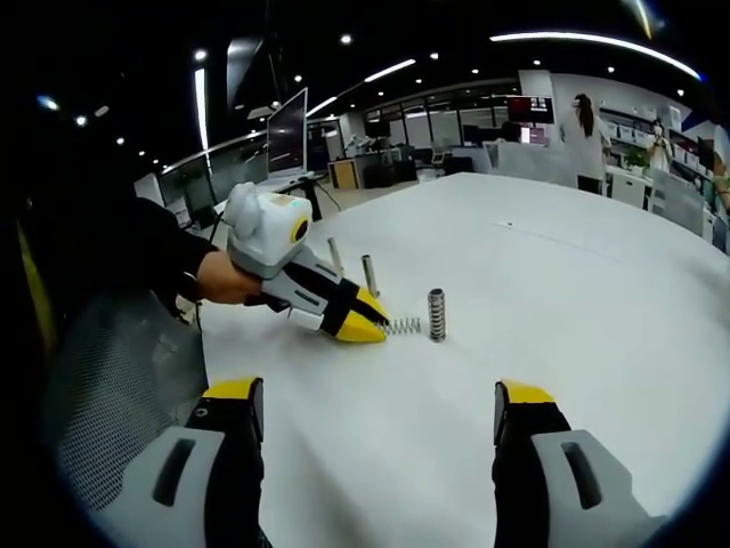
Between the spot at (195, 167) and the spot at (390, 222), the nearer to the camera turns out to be the spot at (390, 222).
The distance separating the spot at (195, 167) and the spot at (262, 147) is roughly 181.5 centimetres.
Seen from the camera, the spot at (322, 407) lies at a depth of 19.1 centimetres.
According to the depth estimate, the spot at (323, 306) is 22.9 centimetres from the camera.
